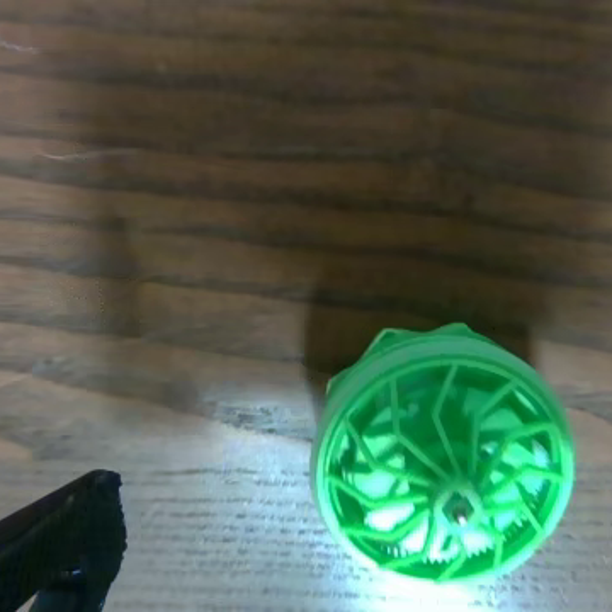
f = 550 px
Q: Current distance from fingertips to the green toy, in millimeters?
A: 17
